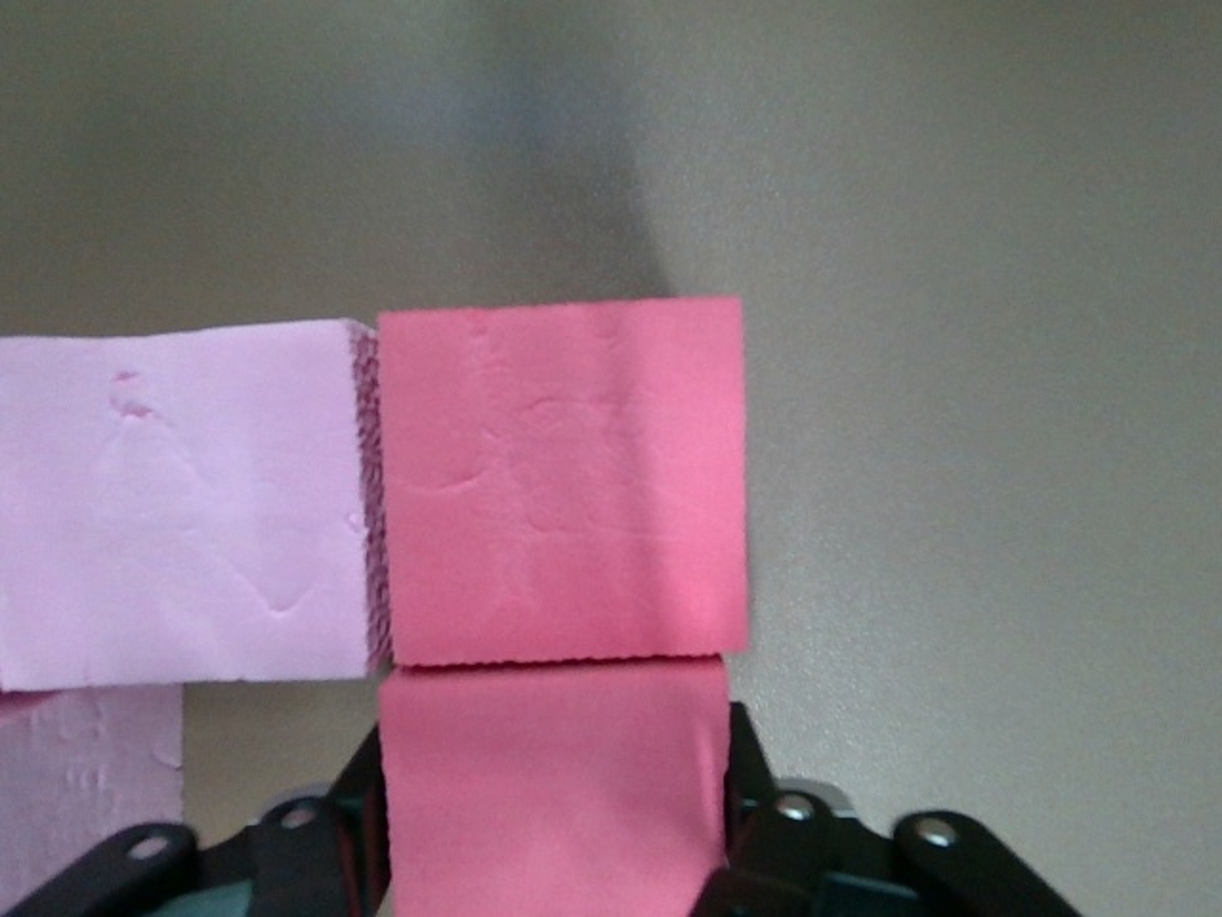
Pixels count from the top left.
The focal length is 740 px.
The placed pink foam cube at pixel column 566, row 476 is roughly 6 cm across.
